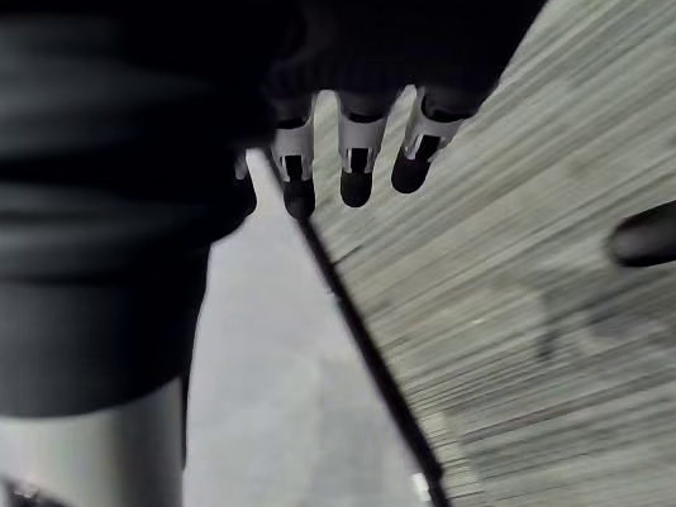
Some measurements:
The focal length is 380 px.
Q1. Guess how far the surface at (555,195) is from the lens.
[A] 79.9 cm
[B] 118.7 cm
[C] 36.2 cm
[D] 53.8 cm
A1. D

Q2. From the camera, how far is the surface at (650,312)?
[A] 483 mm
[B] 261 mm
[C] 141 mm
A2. A

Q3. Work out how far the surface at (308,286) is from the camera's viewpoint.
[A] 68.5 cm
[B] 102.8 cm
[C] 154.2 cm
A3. A

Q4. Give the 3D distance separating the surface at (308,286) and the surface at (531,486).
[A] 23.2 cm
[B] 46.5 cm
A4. B

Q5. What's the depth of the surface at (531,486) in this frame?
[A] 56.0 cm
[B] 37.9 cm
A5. A

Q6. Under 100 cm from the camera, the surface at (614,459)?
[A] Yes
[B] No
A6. A

